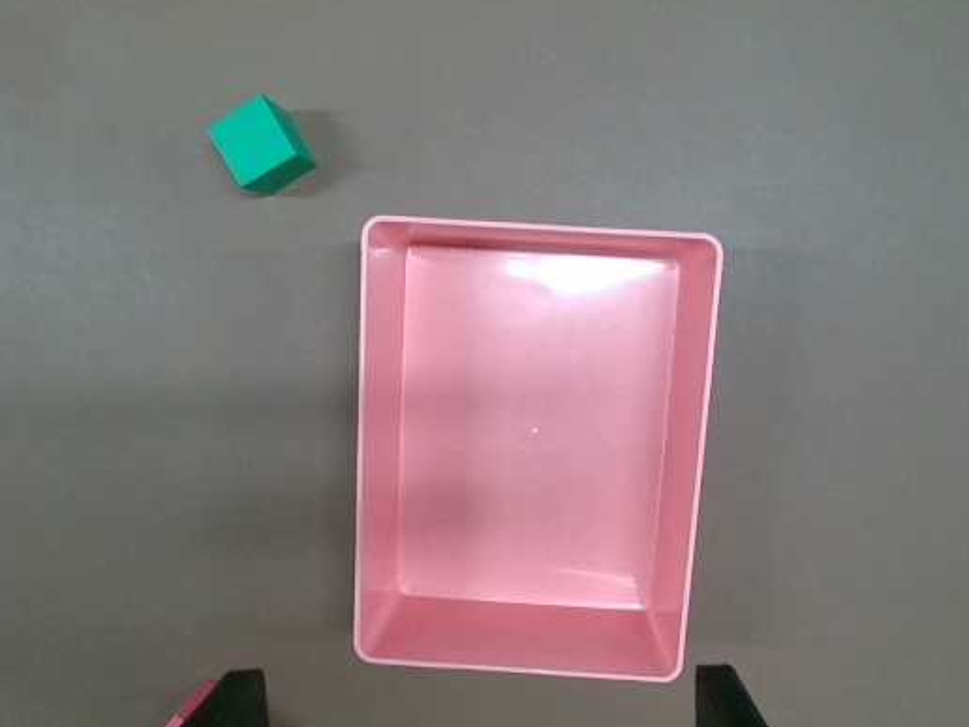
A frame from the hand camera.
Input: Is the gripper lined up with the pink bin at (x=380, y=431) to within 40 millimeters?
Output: No.
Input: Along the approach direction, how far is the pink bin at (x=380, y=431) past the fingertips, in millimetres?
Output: 406
